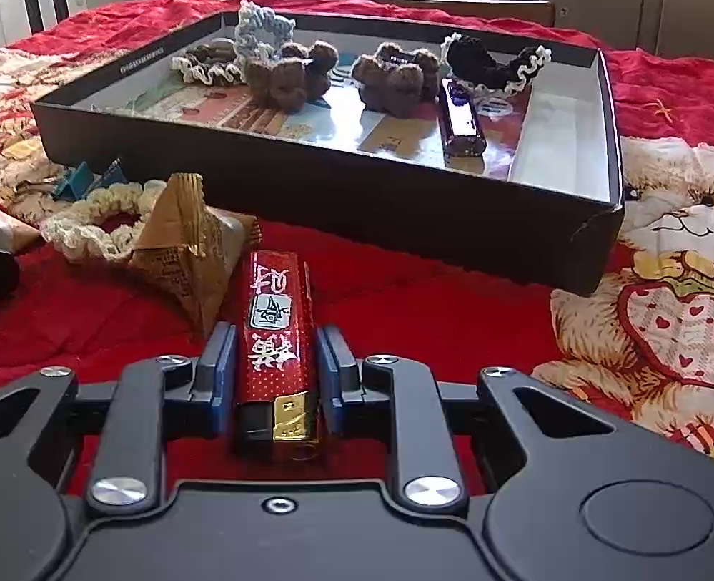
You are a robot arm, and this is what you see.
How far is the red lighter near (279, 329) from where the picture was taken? Around 14.4 centimeters.
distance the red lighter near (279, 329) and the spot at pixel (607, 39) Straight line: 130.3 centimeters.
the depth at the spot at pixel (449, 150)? It's roughly 27.0 centimeters from the lens.
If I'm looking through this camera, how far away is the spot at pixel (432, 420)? Around 8.0 centimeters.
